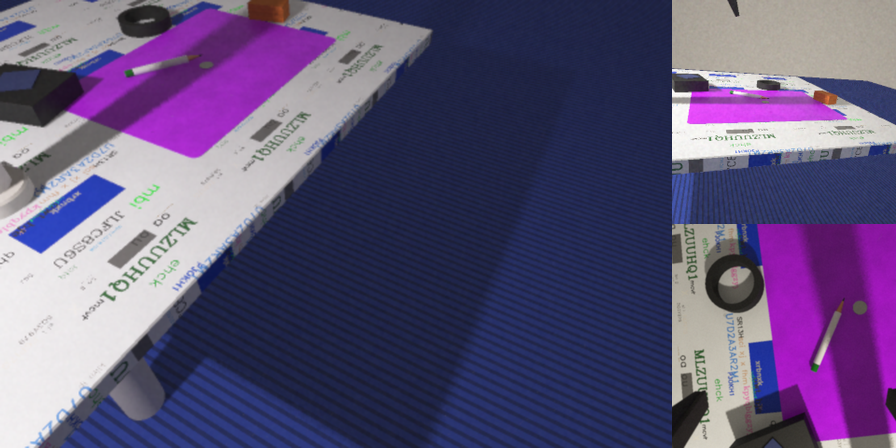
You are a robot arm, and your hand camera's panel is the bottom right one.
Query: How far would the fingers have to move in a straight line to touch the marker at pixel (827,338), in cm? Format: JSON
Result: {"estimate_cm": 24.3}
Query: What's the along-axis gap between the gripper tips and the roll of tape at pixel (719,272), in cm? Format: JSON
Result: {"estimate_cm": 29.3}
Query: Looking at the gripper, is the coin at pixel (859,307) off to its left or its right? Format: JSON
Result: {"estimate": "right"}
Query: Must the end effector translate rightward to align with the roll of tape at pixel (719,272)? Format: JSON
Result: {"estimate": false}
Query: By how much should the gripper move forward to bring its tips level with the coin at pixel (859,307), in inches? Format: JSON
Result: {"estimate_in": 10.2}
